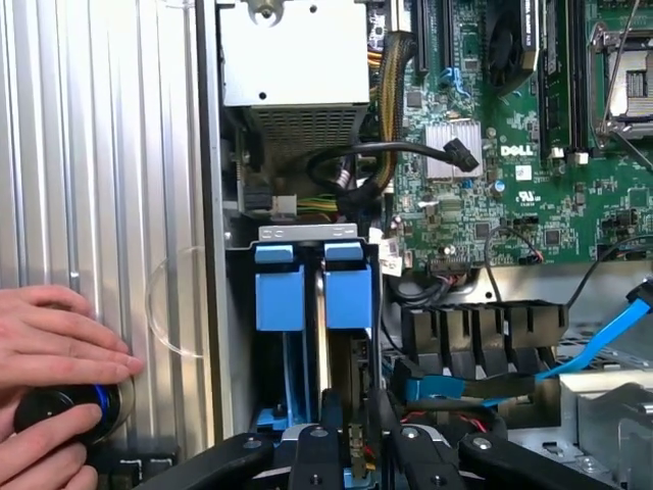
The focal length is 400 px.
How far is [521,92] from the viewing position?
32.2 centimetres

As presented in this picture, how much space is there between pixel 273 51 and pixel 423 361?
7.43 inches

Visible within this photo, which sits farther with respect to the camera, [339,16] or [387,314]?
[387,314]

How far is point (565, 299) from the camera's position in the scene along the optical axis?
0.342 m

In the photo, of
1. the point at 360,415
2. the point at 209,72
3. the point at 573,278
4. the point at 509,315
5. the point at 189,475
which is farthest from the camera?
the point at 573,278

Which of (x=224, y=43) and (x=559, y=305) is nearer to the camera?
(x=224, y=43)

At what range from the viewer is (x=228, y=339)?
0.550 feet

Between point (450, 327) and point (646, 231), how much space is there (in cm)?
21.5

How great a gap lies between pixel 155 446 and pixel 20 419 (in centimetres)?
10.2

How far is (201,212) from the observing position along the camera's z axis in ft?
1.109

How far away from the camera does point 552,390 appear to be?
9.61 inches

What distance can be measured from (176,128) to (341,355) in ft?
0.822

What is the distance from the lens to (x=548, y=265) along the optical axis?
34.1 cm

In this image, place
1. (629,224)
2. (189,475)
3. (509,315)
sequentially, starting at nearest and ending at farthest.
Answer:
(189,475) → (509,315) → (629,224)

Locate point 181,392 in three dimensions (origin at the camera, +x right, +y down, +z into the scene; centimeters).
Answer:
(-12.2, 12.1, 33.8)

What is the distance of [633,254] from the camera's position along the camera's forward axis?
325mm

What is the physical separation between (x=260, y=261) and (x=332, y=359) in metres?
0.058

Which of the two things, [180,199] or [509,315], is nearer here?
[509,315]

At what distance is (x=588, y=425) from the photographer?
23.7 cm

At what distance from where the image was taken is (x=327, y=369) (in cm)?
18.9

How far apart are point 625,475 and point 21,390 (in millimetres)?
377

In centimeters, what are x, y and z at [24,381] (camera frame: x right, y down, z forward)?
(-20.0, 8.7, 26.4)

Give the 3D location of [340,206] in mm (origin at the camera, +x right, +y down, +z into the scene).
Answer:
(9, -27, 250)
